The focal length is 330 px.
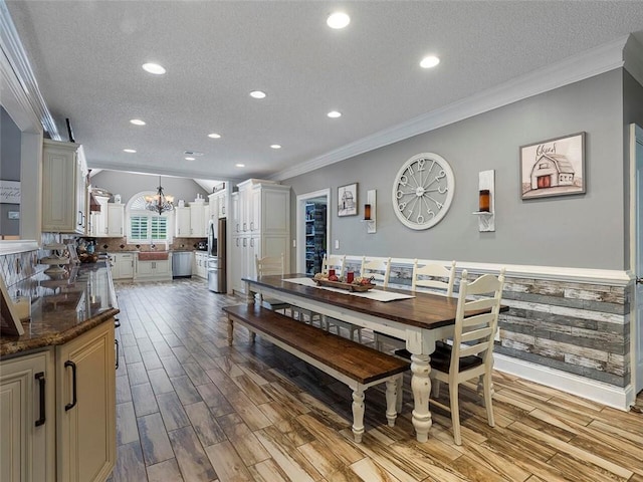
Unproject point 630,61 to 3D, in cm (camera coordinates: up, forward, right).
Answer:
(135, 249, 232)

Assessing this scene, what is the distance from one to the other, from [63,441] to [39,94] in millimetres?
3228

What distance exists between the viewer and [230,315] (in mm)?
3703

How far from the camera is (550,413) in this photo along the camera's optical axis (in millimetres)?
2326

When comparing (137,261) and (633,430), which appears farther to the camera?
(137,261)

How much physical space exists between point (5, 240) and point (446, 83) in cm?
382

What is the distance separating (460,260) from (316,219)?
3561 millimetres

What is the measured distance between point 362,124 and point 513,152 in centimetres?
170

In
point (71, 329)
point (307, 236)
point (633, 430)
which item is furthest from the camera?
point (307, 236)

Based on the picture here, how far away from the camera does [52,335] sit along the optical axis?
3.95 feet

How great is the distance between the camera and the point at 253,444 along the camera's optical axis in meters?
1.98

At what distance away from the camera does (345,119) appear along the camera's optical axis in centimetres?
386

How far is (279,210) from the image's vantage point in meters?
6.51

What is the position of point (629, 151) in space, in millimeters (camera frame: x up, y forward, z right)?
(665, 2447, 2276)

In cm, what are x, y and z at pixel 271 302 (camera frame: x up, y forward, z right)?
(-79, 421, -63)

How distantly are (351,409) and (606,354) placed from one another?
6.32 feet

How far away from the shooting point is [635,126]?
2465 millimetres

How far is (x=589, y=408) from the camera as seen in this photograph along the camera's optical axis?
2.40m

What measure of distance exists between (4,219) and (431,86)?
445cm

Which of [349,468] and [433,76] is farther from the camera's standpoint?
[433,76]

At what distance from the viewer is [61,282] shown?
2.73 m

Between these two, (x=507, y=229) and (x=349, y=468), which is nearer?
(x=349, y=468)

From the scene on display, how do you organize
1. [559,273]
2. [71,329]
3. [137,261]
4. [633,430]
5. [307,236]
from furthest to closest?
1. [137,261]
2. [307,236]
3. [559,273]
4. [633,430]
5. [71,329]
